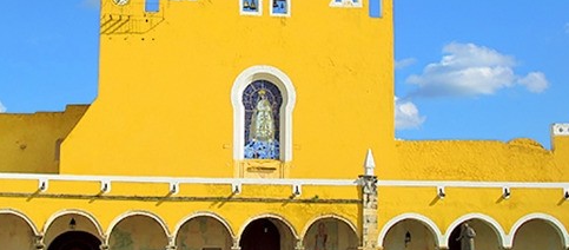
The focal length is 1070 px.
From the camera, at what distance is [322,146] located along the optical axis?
3374cm

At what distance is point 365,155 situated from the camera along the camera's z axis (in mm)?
33824

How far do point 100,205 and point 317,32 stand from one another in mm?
9081

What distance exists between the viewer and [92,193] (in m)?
30.7

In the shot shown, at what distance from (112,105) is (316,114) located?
642cm

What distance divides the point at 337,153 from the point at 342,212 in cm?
280

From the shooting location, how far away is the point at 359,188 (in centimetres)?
3163

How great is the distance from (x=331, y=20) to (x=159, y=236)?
8858 mm

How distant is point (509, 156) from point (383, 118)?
4.61 meters

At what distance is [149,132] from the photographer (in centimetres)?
3306

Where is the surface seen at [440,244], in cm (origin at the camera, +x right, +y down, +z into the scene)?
(465, 358, 3200)

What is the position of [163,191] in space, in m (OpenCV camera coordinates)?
(-3.53, 1.93, 30.94)

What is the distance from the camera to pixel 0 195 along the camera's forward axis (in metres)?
30.1

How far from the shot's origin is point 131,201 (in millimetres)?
30785

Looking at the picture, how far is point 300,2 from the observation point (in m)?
34.5

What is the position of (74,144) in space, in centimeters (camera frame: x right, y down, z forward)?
(-643, 60, 3262)

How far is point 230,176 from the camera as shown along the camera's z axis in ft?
109

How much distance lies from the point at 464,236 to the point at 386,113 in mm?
9263
